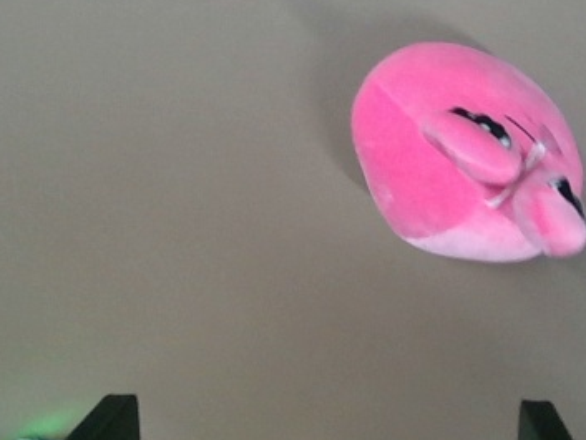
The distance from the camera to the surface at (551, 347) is 22.4 in.
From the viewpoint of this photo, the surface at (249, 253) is 24.1 in away.
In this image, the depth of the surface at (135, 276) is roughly 25.4 in.
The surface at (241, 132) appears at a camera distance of 22.9 in.
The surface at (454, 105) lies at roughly 15.6 in from the camera.
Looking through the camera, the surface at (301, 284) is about 23.9 in away.
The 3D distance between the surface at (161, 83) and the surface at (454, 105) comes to 11.5 in.
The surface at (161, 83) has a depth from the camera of 23.1 in.
